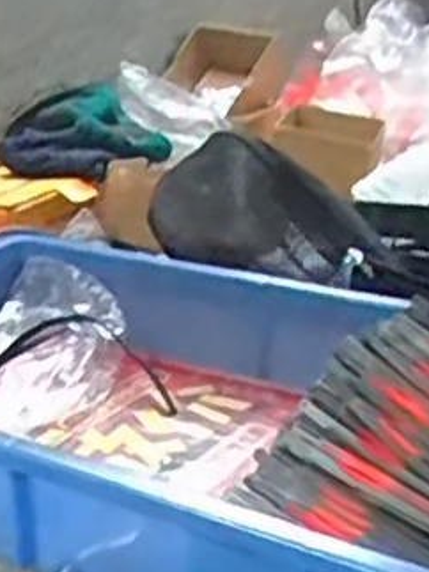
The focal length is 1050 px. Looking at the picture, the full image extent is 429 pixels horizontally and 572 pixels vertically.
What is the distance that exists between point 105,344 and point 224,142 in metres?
0.248

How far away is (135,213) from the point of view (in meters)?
1.000

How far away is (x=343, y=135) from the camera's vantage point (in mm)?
1189

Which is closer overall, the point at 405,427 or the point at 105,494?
the point at 105,494

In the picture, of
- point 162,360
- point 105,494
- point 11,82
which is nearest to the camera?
point 105,494

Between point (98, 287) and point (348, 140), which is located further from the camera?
point (348, 140)

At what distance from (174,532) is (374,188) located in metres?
0.612

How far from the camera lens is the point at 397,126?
1402mm

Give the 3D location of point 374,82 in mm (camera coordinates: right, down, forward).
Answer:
(207, -263, 1405)

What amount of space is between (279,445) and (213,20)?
100.2 centimetres

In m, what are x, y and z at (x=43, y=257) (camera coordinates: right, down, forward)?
(-0.128, -0.021, 0.784)

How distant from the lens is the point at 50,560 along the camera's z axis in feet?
1.619

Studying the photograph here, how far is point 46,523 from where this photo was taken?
0.483 meters

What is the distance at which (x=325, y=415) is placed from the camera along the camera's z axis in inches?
20.05

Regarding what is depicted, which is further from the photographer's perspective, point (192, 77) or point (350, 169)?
point (192, 77)

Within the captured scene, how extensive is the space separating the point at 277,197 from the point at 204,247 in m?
0.073

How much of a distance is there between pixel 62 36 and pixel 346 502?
2.707 ft

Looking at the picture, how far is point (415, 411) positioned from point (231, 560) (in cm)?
13.3

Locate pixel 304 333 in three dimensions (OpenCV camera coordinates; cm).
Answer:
(5.9, 3.2, 70.0)

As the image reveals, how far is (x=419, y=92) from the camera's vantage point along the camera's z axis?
138.0 centimetres

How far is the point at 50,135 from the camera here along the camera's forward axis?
1042 mm

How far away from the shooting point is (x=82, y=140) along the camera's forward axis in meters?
1.033

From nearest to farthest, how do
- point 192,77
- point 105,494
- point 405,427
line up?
1. point 105,494
2. point 405,427
3. point 192,77
